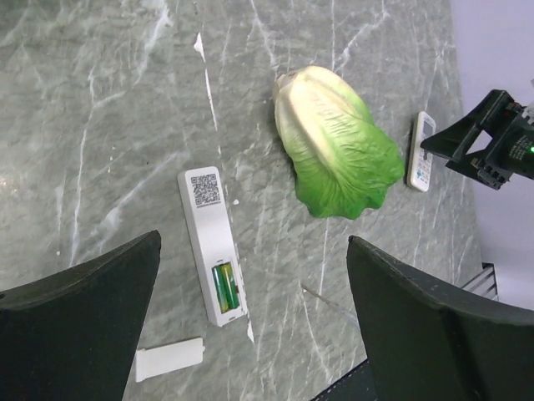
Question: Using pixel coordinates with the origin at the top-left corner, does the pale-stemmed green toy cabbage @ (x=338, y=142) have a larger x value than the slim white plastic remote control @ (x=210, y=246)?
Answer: yes

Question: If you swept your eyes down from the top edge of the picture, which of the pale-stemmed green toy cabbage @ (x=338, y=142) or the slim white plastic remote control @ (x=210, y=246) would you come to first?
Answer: the pale-stemmed green toy cabbage

